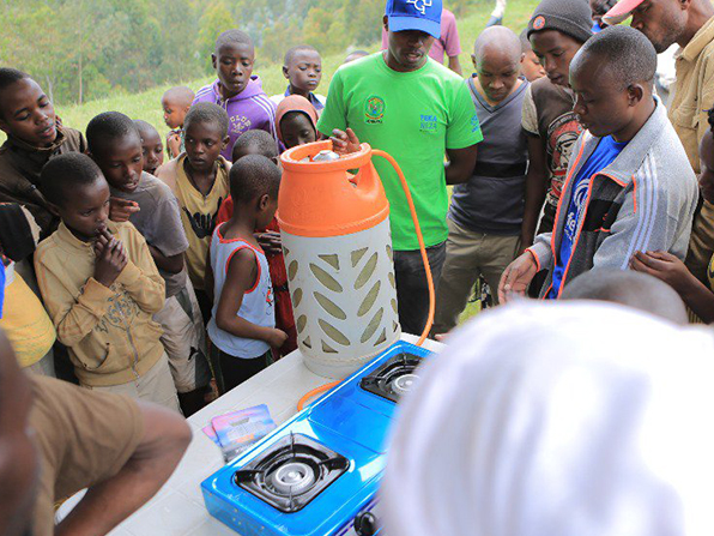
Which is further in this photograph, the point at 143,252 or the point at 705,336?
the point at 143,252

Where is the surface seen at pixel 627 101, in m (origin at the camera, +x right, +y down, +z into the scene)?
(0.87, -0.53, 1.99)

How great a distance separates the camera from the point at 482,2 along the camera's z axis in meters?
21.3

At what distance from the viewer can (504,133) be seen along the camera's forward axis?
345 cm

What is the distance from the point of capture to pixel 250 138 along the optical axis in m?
3.47

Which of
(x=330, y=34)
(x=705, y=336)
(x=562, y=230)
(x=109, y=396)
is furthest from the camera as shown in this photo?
(x=330, y=34)

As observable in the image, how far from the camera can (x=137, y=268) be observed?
2.60m

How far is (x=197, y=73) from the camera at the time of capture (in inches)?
754

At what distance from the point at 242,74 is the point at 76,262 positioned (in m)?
2.24

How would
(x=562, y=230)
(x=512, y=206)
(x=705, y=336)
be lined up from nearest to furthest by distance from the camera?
1. (x=705, y=336)
2. (x=562, y=230)
3. (x=512, y=206)

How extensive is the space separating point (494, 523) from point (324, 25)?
25.2 meters

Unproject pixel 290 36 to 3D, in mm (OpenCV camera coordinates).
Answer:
(-2402, -8471, 23640)

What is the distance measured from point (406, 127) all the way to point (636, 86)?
1338mm

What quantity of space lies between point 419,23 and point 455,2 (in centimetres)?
2051

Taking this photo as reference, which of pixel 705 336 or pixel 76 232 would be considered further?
pixel 76 232

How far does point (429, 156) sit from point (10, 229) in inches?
74.1

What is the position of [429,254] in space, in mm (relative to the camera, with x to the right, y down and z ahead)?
(388, -70, 3368)

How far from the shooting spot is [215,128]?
3305 mm

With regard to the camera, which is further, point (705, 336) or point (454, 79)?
point (454, 79)

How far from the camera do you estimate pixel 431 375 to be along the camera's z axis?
1.79 feet

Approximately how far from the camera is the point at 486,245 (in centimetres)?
363

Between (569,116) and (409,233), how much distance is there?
0.99 m

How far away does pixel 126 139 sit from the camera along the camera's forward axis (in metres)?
2.91
